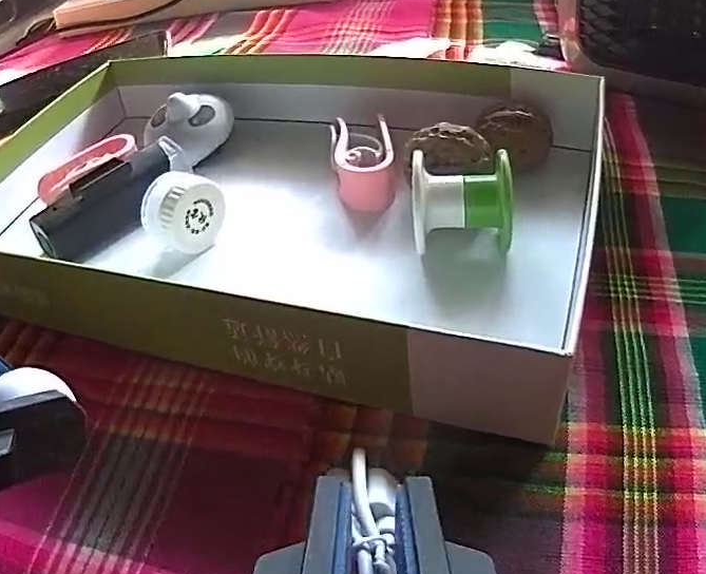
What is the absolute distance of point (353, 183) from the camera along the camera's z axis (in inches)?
9.00

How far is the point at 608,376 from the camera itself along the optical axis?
0.561 ft

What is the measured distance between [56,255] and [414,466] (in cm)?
15.3

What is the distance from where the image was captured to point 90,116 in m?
0.299

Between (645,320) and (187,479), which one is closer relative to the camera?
(187,479)

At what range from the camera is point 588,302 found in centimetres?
19.3

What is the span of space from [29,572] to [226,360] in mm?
81

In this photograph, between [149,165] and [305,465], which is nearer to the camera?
[305,465]

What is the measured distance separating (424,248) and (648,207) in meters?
0.093

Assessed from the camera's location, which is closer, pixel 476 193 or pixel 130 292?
pixel 130 292

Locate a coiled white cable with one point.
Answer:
(371, 532)

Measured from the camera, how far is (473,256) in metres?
0.212

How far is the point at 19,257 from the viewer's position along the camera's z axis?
0.182m

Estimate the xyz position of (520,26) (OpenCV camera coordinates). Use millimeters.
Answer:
(102, -162, 371)

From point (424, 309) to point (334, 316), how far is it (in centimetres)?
5.4

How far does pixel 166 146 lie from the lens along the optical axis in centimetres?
25.1

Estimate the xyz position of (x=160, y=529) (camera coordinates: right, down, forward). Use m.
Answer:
(-0.049, 0.061, 0.152)

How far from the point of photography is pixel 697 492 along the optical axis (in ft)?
0.461
